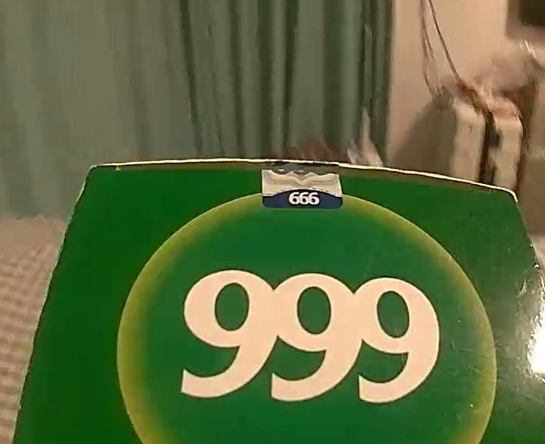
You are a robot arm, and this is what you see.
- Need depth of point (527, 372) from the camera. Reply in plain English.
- Maybe 7.4 cm.
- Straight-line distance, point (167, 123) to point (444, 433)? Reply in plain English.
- Best guess: 196.5 cm.
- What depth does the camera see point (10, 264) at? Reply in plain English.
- 56.1 cm from the camera.
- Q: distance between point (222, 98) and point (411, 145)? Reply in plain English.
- It's about 92.0 cm.
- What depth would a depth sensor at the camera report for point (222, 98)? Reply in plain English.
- 220.7 cm or so.
